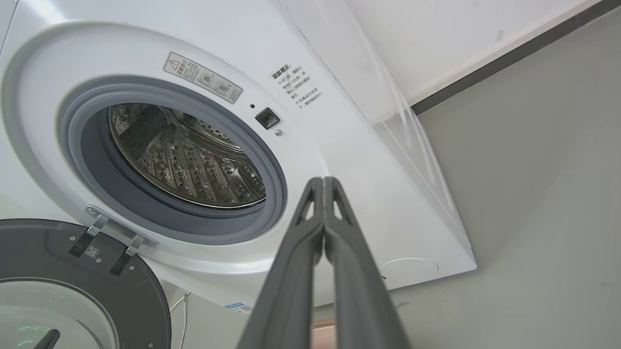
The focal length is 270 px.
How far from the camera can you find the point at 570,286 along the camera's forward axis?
395 millimetres

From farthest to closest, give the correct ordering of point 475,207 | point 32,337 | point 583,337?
point 475,207 → point 32,337 → point 583,337

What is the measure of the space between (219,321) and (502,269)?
2.925 feet

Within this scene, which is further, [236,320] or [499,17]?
[236,320]

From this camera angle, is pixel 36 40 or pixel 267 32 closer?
pixel 267 32

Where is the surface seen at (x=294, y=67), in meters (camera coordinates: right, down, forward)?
(-0.015, -0.104, 0.256)

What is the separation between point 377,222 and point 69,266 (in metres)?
0.526

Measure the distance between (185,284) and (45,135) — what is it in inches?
16.45

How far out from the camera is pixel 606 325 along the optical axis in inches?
13.41

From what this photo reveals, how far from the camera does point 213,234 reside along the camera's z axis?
52.8 cm

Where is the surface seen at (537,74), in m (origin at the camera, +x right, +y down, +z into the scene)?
(0.618, -0.273, 0.681)

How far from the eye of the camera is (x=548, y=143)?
55.6 centimetres

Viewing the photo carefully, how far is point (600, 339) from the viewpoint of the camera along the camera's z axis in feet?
1.102

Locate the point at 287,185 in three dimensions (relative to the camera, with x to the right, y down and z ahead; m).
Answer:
(-0.034, 0.016, 0.401)

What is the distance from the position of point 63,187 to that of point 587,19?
4.198 ft

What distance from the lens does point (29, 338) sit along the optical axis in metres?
0.410

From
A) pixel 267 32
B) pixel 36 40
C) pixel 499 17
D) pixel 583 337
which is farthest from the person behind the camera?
pixel 499 17

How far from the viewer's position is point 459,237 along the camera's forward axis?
452mm

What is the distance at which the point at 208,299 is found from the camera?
69.7 cm

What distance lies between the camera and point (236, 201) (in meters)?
0.770

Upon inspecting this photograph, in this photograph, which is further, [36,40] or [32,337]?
[32,337]

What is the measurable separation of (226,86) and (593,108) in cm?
74.6

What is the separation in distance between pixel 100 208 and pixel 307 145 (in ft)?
1.409
